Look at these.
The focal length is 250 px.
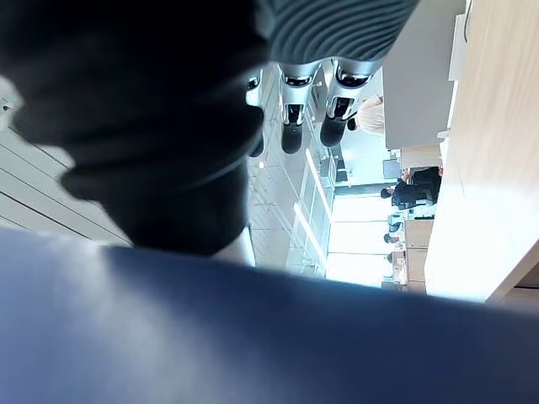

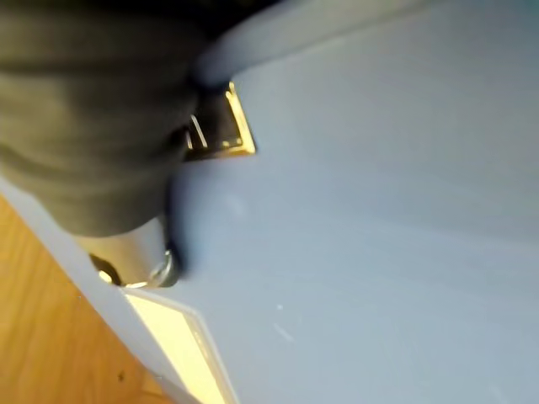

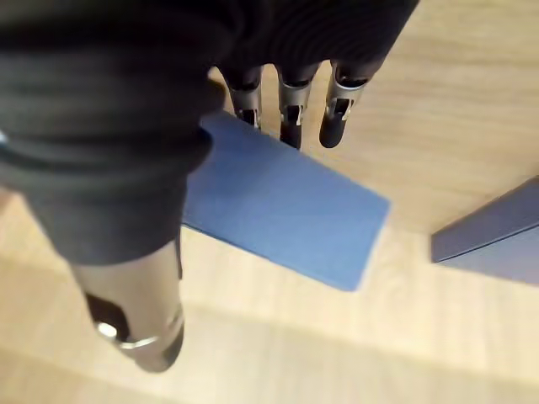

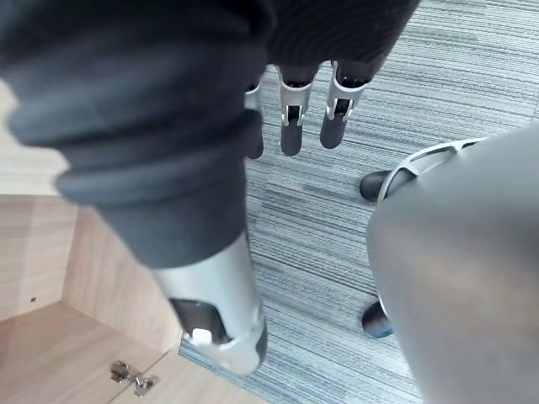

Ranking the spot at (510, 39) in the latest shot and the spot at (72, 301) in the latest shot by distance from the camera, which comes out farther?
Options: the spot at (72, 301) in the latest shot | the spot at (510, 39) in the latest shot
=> the spot at (72, 301) in the latest shot
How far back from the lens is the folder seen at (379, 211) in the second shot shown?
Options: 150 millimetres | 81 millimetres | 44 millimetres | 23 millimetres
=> 81 millimetres
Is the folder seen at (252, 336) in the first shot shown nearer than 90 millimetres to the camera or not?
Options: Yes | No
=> Yes
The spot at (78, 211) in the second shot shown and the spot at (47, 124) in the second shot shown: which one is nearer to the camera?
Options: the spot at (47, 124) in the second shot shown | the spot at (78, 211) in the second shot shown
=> the spot at (47, 124) in the second shot shown
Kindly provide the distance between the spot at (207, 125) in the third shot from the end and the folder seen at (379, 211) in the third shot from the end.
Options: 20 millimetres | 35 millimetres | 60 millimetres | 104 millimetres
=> 60 millimetres
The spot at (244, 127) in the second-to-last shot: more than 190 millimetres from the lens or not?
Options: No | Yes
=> No
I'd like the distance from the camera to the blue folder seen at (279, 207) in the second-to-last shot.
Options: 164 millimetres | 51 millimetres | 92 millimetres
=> 92 millimetres
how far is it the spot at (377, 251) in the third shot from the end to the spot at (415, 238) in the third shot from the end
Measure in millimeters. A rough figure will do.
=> 19 millimetres
